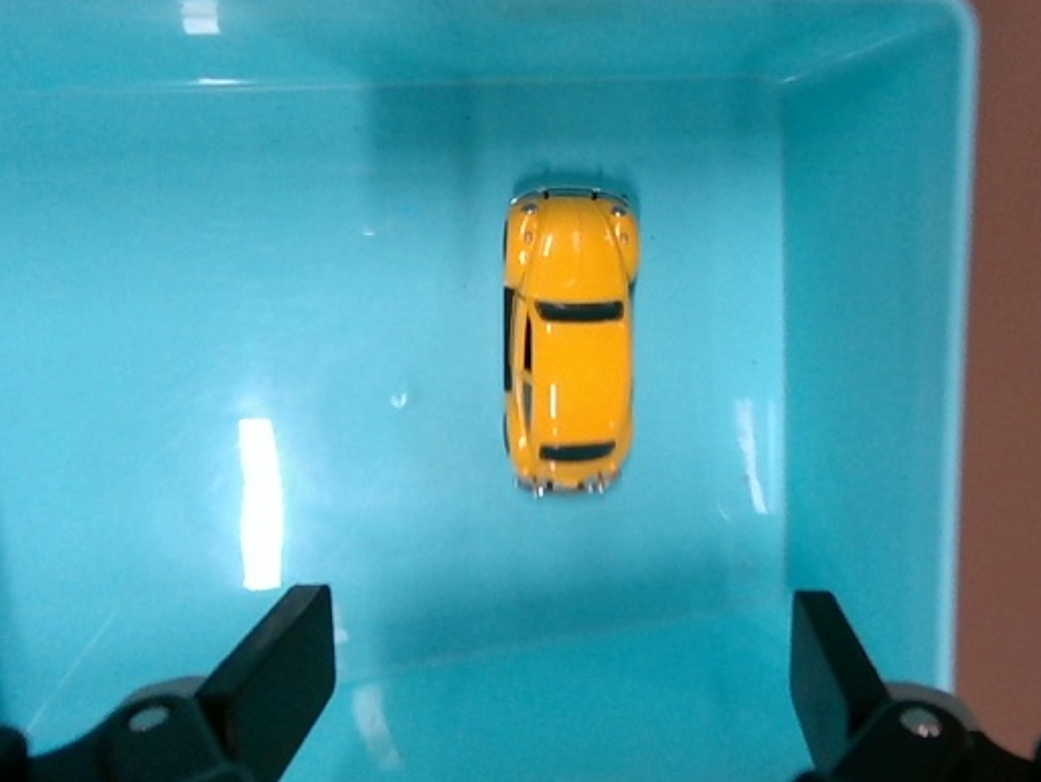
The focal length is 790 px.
Give me a length estimate for the car. (in centimeters)
=> Roughly 10.9 cm.
i need the depth for the car
(in centimeters)
=> Roughly 26.3 cm.
For my lab report, what is the width of the car? (in centimeters)
=> Roughly 4.4 cm.
